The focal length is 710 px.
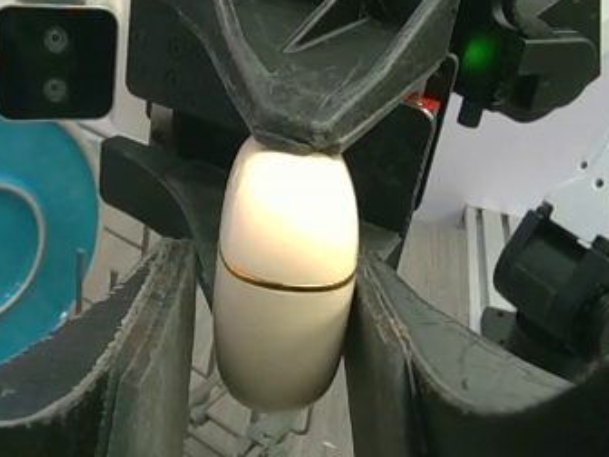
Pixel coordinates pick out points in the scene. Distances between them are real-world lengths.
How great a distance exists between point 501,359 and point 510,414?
0.147 feet

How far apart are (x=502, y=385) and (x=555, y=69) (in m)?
0.246

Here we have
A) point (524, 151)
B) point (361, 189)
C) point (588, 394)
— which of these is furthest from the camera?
point (524, 151)

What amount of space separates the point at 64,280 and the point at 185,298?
1.045ft

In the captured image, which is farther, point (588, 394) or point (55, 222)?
point (55, 222)

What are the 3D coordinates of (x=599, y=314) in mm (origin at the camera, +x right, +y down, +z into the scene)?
(189, 55, 466)

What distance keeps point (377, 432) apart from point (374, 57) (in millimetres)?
84

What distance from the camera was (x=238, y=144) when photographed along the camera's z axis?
0.770 feet

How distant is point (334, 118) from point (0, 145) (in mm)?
287

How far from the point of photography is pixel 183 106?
21.9 cm

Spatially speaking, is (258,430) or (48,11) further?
(258,430)

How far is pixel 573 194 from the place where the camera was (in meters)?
0.479

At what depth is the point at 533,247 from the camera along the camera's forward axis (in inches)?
19.35

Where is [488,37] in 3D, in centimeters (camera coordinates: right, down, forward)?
(7.4, -7.7, 28.2)

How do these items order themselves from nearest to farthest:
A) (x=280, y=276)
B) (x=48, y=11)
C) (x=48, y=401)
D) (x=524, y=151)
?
(x=48, y=401), (x=280, y=276), (x=48, y=11), (x=524, y=151)

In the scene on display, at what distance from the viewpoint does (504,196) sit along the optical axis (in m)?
0.825

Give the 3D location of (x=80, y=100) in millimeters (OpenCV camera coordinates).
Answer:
(-80, -46, 249)

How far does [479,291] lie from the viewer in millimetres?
685

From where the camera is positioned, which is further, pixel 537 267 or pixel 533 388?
pixel 537 267

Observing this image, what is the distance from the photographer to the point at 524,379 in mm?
78

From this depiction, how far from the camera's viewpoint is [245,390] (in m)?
0.124

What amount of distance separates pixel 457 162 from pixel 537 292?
0.354m

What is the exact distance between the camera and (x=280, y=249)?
0.113 metres
